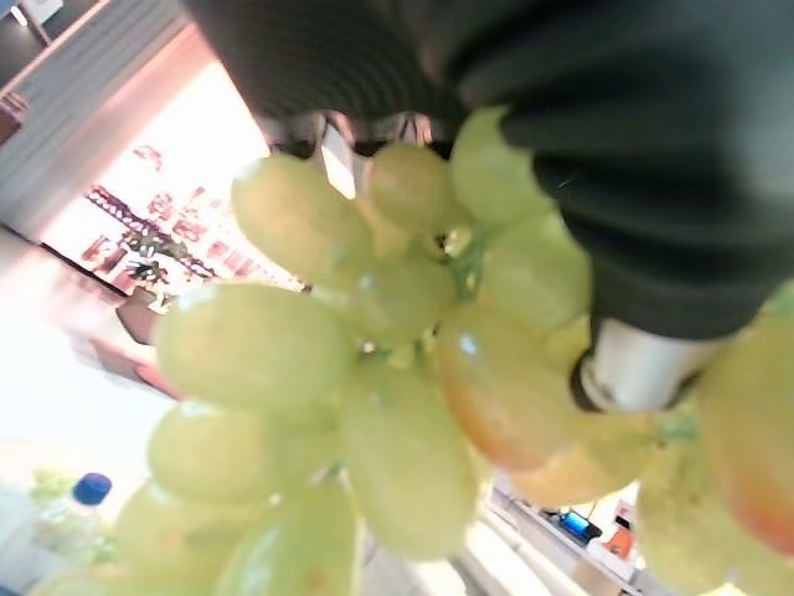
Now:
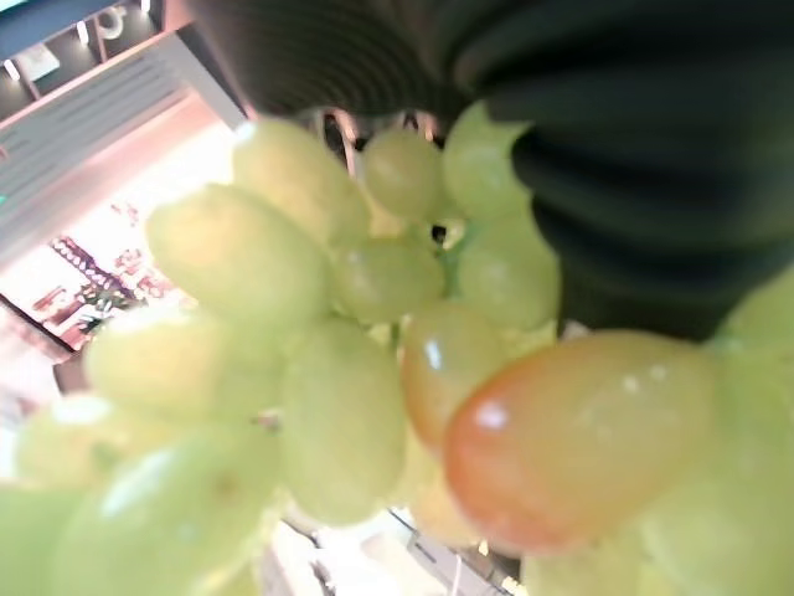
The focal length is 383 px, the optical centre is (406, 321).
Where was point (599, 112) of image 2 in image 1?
on the gripper
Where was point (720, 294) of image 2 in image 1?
on the gripper
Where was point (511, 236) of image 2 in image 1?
moved
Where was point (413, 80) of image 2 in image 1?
on the gripper
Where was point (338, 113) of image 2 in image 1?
on the gripper
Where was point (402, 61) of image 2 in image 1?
on the gripper
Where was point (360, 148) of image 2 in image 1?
on the gripper
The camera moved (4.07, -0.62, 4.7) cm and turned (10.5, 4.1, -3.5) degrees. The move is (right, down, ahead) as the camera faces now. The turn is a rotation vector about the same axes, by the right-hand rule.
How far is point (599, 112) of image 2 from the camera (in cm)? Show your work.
Same point in image 1: it moves with the camera, so can't triangulate
Depth ≈ 4.8 cm
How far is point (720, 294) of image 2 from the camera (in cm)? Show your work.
Same point in image 1: it moves with the camera, so can't triangulate
Depth ≈ 5.3 cm
